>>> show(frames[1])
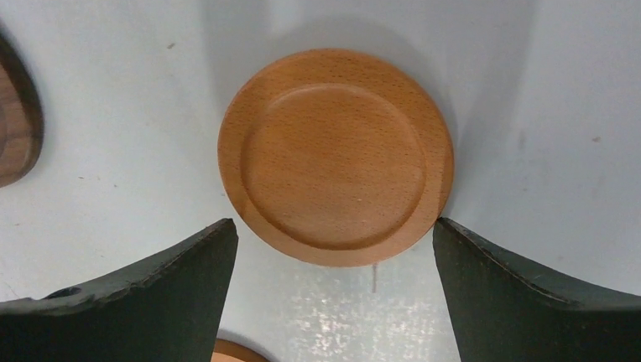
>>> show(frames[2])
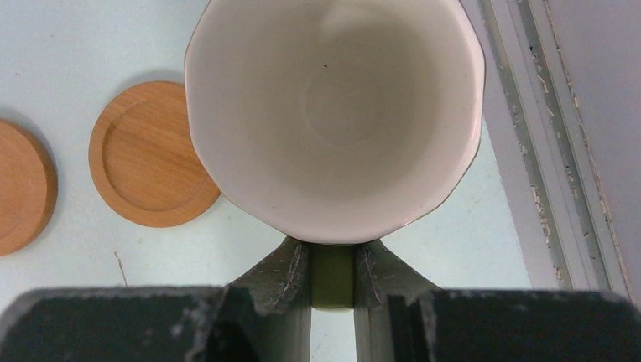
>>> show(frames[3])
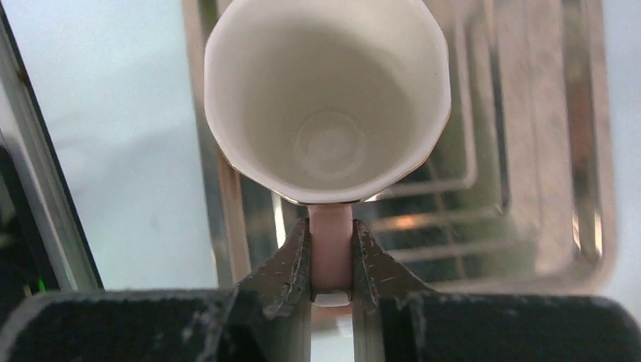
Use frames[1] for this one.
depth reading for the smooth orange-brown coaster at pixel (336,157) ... 13.3 centimeters
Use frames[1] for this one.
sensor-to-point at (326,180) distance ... 13.7 centimeters
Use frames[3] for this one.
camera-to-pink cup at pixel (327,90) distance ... 16.2 centimeters
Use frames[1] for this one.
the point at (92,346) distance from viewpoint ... 6.5 centimeters
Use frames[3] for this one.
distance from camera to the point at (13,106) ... 23.7 centimeters
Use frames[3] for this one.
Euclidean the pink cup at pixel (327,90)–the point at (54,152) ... 19.4 centimeters
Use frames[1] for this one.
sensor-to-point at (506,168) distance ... 13.2 centimeters
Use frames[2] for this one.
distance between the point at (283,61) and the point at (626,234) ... 24.0 centimeters
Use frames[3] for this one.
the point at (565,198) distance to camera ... 23.4 centimeters
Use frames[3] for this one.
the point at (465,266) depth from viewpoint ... 23.8 centimeters
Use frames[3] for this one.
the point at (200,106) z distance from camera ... 23.4 centimeters
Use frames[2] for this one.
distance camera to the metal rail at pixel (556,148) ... 22.7 centimeters
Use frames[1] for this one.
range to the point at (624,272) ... 14.4 centimeters
